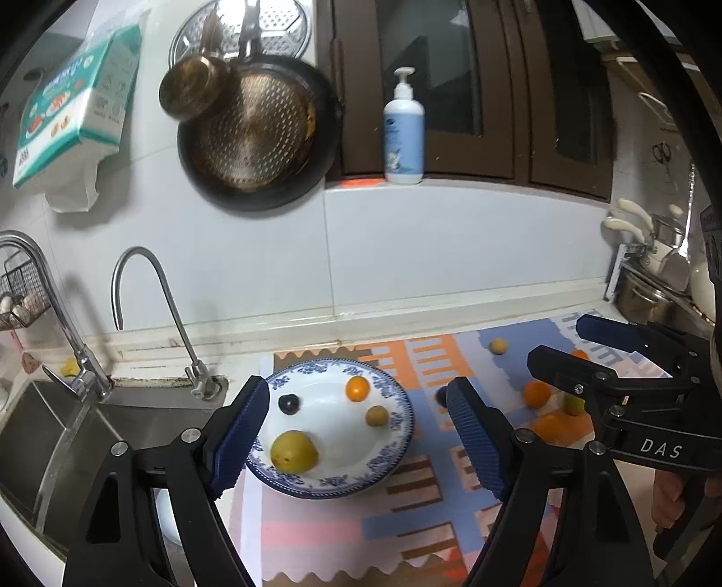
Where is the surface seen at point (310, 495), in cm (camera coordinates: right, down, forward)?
(-4.7, 18.7, 22.7)

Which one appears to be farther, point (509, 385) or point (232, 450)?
point (509, 385)

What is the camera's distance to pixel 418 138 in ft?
1.14

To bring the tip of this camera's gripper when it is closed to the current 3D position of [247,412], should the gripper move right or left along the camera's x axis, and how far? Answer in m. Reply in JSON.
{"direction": "left", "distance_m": 0.040}

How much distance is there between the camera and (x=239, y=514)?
0.692 feet

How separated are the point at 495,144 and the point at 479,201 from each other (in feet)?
0.49

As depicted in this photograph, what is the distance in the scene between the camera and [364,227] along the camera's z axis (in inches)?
15.66

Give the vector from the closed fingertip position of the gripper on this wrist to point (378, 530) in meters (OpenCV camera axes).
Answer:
(0.020, 0.180, 0.071)

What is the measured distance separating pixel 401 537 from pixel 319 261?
376 millimetres

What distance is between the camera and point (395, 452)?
27.2cm

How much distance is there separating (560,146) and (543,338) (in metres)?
0.43

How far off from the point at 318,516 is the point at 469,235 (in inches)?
17.69

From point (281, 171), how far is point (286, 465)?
33.0 cm

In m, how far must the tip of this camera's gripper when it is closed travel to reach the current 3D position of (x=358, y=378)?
0.23

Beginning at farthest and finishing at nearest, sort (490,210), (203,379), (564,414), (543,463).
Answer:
(490,210) → (203,379) → (564,414) → (543,463)

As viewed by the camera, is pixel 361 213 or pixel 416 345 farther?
pixel 416 345

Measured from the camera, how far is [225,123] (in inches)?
10.04

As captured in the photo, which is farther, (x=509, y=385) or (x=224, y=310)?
(x=224, y=310)

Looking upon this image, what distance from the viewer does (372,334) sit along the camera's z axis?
475 mm

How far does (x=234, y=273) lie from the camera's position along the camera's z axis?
1.316 ft

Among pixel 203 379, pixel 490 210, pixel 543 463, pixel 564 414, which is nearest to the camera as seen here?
pixel 543 463

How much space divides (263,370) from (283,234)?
211 mm

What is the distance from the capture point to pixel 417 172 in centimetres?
37.7

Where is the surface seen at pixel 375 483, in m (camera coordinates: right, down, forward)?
(0.017, 0.177, 0.238)

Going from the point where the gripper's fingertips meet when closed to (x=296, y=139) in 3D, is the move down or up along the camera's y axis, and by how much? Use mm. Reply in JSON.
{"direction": "up", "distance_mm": 234}

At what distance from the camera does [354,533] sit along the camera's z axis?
0.655 feet

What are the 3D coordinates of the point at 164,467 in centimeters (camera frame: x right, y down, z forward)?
(-5.7, 4.7, 5.6)
